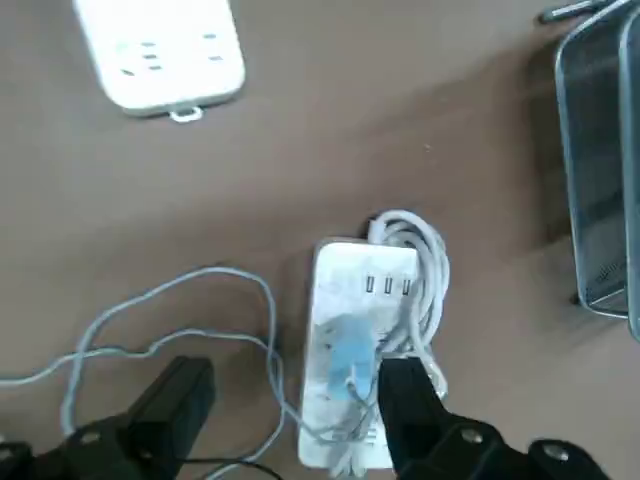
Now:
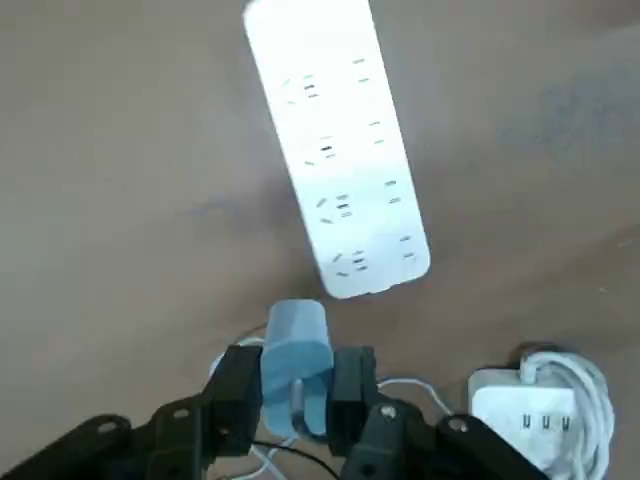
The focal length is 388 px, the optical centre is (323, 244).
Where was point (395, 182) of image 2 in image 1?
out of view
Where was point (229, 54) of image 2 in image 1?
out of view
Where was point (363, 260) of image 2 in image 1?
[155, 57]
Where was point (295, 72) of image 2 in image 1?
out of view
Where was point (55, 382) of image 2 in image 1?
out of view
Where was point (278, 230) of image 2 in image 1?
[38, 17]
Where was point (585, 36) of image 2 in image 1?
out of view
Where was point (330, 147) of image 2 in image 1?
out of view
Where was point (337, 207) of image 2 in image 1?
out of view
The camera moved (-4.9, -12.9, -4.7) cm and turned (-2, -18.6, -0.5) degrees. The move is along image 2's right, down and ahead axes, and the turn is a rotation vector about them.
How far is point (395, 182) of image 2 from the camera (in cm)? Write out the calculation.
In image 1: out of view, so can't triangulate
Depth ≈ 27.2 cm
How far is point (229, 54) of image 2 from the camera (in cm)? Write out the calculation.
In image 1: out of view, so can't triangulate
Depth ≈ 27.3 cm
